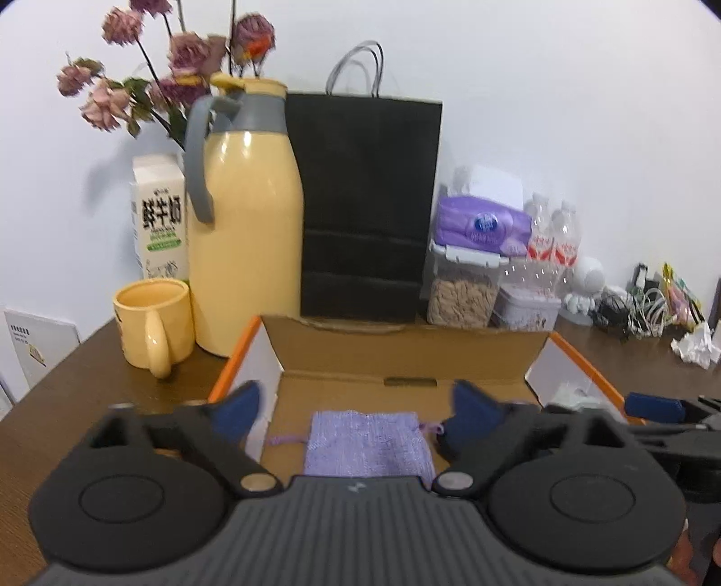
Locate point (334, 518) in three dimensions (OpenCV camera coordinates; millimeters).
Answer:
(-4, 38, 50)

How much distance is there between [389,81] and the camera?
47.4cm

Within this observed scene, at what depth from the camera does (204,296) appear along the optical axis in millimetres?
342

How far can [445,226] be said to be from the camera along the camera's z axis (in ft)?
1.46

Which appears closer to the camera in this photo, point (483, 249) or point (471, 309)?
point (483, 249)

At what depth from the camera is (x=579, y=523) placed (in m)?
0.04

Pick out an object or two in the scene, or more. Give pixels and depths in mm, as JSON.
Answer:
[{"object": "purple cloth pouch", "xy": [367, 443], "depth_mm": 241}, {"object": "open cardboard box", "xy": [405, 356], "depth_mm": 344}, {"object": "yellow thermos jug", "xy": [243, 216], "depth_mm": 312}]

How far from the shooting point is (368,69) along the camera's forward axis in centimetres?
46.5

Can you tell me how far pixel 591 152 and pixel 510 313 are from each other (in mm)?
387

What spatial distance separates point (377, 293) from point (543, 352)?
0.24 meters

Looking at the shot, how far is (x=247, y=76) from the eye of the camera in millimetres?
347

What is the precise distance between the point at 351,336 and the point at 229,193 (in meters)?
0.19

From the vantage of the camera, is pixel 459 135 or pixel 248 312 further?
pixel 459 135

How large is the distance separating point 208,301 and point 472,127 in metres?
0.49

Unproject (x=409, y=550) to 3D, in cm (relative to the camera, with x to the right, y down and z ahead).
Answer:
(0.8, 3.9, 4.2)

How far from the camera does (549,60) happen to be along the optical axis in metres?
0.44

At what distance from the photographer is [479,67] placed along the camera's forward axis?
456 mm

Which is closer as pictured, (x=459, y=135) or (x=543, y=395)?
(x=543, y=395)
